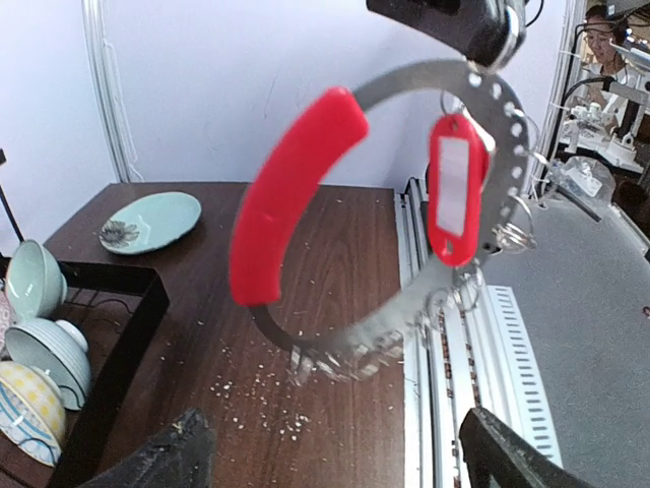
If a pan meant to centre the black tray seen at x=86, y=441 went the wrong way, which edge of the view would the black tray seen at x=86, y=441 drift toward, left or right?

Left.

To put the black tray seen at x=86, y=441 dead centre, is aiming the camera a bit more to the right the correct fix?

No.

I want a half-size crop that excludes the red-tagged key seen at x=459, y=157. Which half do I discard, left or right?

Right.

